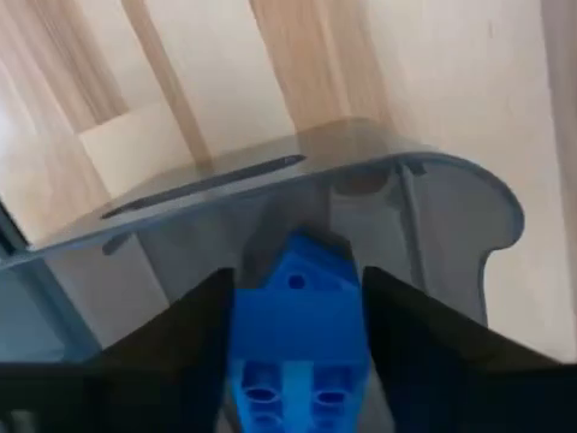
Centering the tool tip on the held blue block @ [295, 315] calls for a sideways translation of 2 millimeters left.
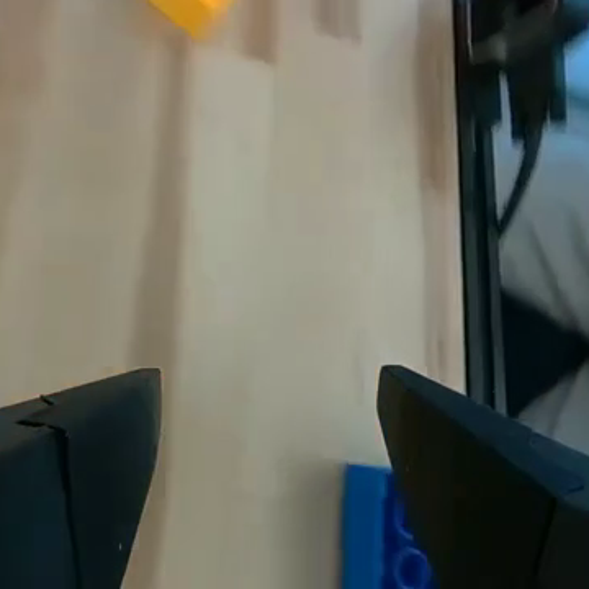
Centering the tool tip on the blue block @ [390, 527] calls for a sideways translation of 46 millimeters right.
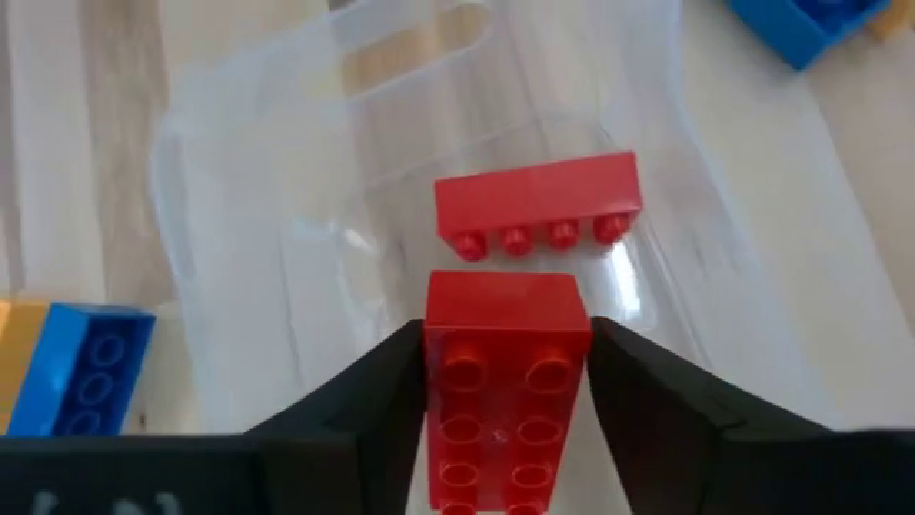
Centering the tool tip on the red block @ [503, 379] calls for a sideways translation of 2 millimeters left.
